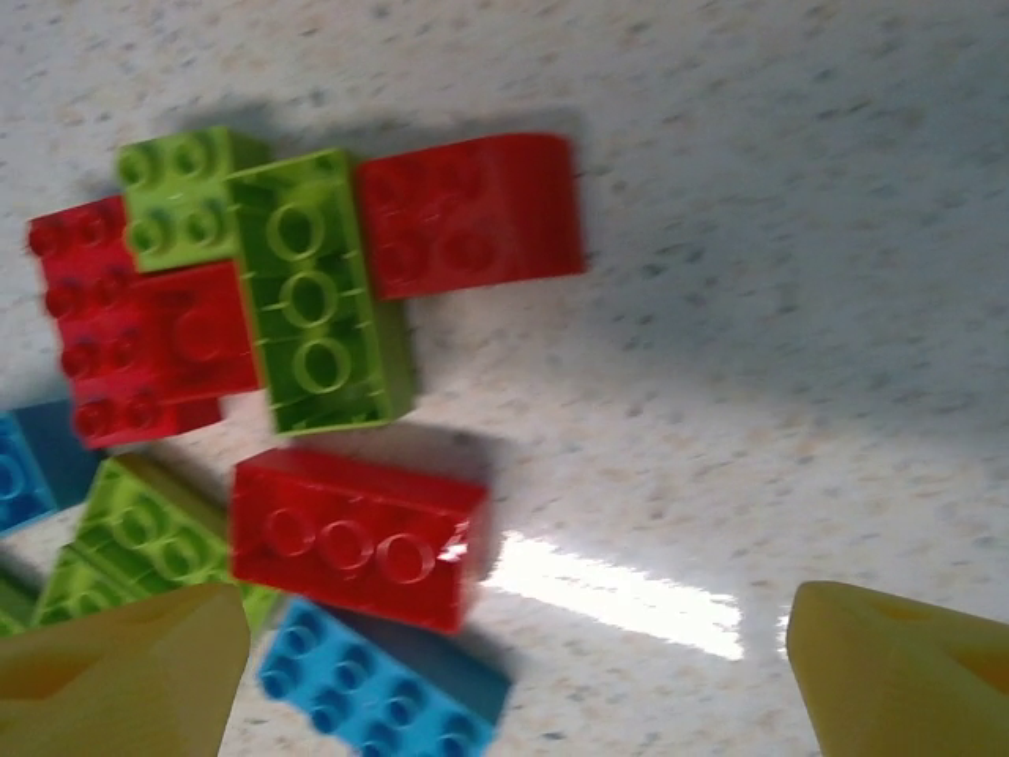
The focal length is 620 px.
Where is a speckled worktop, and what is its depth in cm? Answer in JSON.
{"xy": [755, 316], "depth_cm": 14.4}
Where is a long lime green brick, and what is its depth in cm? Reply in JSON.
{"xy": [317, 292], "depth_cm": 14.9}
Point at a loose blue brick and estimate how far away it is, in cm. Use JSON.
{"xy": [379, 686], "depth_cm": 16.2}
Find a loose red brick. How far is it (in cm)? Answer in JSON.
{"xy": [360, 535], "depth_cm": 15.3}
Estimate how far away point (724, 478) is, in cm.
15.1
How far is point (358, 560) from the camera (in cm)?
15.4
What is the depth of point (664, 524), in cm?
15.6
